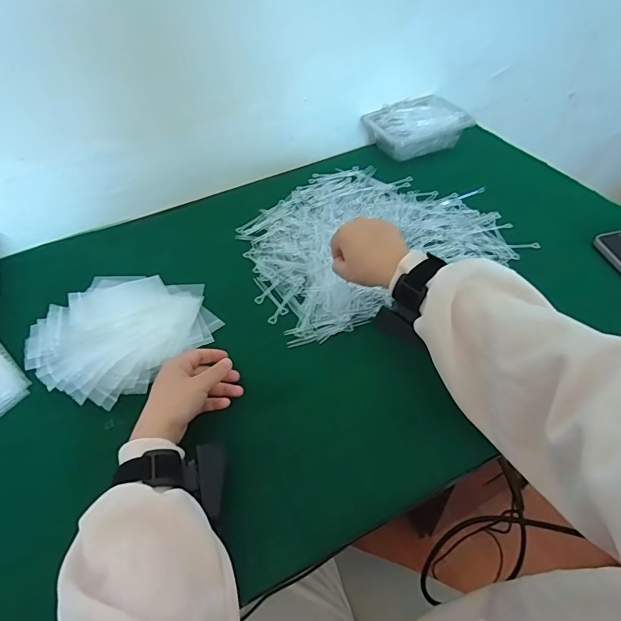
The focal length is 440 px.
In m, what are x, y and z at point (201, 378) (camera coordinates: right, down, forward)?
(-0.119, 0.074, 0.479)

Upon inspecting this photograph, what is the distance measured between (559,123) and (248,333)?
1107mm

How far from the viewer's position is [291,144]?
79.9cm

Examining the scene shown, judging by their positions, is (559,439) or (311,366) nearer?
(559,439)

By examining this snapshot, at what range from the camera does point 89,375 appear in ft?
1.64

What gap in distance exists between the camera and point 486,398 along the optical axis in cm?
40.9

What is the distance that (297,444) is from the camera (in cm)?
50.9

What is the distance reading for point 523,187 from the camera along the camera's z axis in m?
0.71

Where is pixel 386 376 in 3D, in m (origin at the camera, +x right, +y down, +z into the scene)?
(0.092, 0.080, 0.528)

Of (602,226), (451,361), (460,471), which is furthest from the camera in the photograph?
(602,226)

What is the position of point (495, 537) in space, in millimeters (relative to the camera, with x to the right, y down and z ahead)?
(197, 241, 460)

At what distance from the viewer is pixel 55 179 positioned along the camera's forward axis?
0.72 metres

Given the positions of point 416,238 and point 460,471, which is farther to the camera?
point 416,238

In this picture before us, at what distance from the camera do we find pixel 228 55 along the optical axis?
73.2cm

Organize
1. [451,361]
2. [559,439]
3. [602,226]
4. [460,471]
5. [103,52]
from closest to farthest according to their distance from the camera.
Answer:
[559,439]
[451,361]
[460,471]
[602,226]
[103,52]

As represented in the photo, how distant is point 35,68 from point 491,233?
75.3 cm

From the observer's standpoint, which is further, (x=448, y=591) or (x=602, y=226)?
(x=602, y=226)

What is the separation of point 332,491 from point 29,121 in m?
0.72

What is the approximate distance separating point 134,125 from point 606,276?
2.531 ft

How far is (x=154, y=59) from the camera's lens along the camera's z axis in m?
0.72

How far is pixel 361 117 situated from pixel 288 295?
432mm

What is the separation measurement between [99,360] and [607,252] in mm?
685

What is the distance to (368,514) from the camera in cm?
48.9
